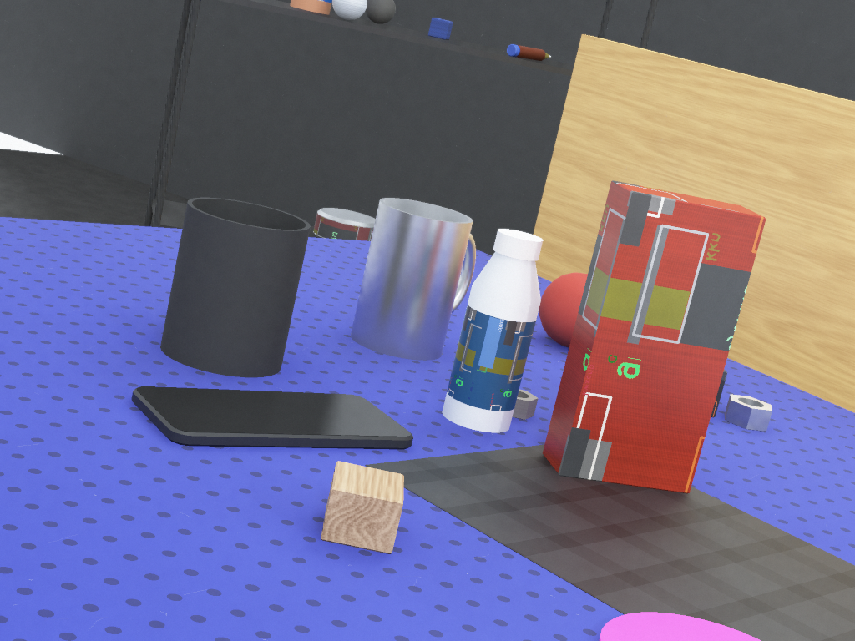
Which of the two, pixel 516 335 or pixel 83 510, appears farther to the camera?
pixel 516 335

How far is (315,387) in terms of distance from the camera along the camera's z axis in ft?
3.185

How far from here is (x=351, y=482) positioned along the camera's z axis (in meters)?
0.730

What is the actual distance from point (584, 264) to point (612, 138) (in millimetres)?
141

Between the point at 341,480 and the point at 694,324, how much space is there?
274 mm

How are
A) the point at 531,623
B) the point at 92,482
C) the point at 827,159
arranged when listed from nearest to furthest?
the point at 531,623, the point at 92,482, the point at 827,159

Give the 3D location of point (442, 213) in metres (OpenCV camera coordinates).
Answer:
(0.011, -0.083, 1.133)

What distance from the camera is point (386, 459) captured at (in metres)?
0.863

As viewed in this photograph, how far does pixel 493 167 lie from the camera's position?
449.9 centimetres

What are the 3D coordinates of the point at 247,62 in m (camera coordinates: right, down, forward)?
(-0.606, -0.871, 4.965)

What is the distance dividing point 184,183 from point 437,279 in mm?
4184

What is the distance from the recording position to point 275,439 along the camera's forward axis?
837 mm

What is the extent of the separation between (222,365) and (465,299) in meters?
0.428

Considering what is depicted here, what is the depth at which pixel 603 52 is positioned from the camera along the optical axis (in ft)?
5.249

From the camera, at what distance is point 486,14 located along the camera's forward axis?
446.8cm

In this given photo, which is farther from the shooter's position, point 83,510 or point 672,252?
point 672,252

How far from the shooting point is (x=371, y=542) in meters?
0.724

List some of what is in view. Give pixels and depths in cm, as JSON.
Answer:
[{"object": "phone", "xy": [269, 419], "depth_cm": 86.0}, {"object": "box", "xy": [651, 337], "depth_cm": 89.1}]
